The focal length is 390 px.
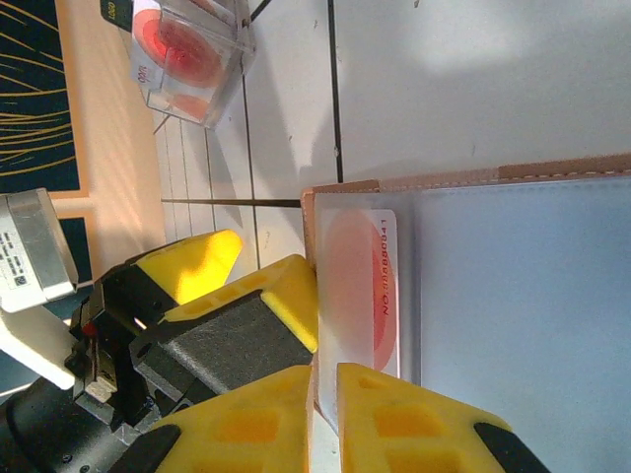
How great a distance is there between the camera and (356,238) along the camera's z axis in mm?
129

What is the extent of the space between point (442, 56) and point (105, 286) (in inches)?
7.96

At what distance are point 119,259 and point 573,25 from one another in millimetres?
696

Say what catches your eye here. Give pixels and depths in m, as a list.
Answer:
- card [360,286]: 0.130 m
- holder [513,275]: 0.082 m

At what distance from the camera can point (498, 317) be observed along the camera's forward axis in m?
0.09

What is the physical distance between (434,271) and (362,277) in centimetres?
3.1

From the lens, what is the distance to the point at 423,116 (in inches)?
4.36

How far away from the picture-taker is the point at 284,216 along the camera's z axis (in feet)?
0.67

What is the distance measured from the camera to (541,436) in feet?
0.27

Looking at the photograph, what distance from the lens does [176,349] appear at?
126 millimetres

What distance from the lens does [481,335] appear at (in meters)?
0.09

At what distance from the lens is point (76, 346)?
17.6 cm

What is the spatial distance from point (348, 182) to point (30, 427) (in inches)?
6.38

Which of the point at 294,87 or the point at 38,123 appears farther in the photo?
the point at 38,123

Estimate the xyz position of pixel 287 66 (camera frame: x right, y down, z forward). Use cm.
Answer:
(-1.3, -8.1, 18.0)

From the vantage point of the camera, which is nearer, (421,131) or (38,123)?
(421,131)

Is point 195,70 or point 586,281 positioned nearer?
point 586,281

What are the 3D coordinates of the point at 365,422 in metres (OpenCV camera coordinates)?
(0.008, 0.030, 0.064)
